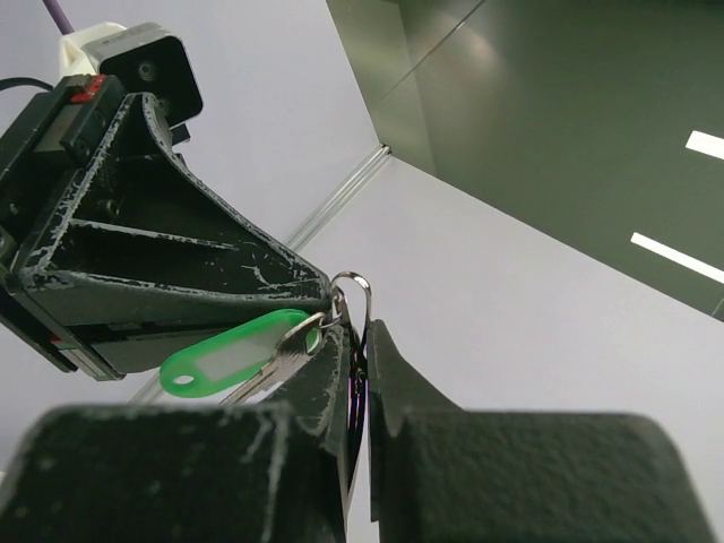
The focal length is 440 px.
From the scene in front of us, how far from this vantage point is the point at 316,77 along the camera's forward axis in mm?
822

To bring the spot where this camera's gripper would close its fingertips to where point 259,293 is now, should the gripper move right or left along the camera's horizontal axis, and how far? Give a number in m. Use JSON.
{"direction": "left", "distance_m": 0.030}

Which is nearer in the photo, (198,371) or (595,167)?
(198,371)

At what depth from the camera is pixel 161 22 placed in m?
0.59

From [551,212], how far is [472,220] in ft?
1.08

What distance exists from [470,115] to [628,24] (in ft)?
1.59

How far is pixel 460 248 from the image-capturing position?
0.88 meters

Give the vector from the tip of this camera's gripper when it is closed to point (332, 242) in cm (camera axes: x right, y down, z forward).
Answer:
(-6.9, -8.8, 82.7)

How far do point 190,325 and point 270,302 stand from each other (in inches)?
1.15

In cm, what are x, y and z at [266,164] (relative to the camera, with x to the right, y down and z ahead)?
(-18.5, -21.0, 83.7)

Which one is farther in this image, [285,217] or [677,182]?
[677,182]

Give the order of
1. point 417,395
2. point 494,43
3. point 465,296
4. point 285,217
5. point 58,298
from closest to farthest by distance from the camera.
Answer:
1. point 417,395
2. point 58,298
3. point 465,296
4. point 285,217
5. point 494,43

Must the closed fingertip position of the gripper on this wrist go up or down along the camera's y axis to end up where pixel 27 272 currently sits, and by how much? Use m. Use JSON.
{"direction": "up", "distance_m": 0.018}

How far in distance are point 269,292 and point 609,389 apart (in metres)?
0.70

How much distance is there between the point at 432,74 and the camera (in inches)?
55.31

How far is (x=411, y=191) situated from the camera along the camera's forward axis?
0.99m

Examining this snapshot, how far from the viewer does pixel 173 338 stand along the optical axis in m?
0.14

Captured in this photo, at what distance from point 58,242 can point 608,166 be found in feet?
3.94

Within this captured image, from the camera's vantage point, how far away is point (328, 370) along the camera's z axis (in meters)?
0.10

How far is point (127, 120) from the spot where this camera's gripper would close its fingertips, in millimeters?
122

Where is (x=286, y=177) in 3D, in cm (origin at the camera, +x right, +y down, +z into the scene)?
(-15.6, -19.7, 89.0)

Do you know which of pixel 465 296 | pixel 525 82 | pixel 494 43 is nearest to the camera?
pixel 465 296

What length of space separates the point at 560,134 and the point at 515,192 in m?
0.19

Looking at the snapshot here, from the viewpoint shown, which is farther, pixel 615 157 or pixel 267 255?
pixel 615 157

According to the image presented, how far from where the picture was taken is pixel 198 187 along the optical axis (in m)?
0.16

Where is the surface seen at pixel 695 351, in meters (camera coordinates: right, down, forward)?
(0.514, 0.119, 0.675)

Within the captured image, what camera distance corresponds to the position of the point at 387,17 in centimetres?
170.5
